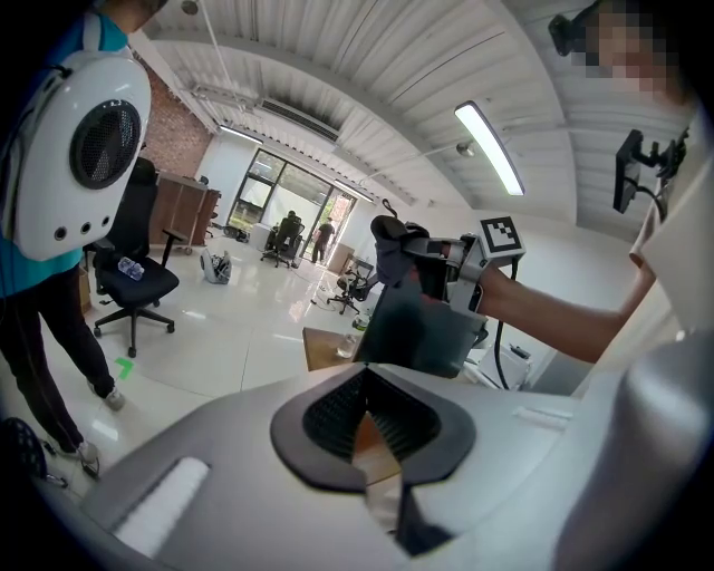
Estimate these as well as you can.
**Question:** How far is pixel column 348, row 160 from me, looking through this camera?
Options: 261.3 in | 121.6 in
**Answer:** 121.6 in

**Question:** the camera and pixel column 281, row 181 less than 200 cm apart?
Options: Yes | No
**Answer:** No

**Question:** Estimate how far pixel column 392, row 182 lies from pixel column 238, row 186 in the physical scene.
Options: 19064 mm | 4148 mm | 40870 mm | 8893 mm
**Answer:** 4148 mm

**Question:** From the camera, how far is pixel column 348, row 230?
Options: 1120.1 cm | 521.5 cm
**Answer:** 521.5 cm

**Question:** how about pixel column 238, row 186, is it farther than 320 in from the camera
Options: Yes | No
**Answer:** No

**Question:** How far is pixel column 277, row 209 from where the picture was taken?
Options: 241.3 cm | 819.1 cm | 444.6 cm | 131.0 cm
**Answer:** 444.6 cm

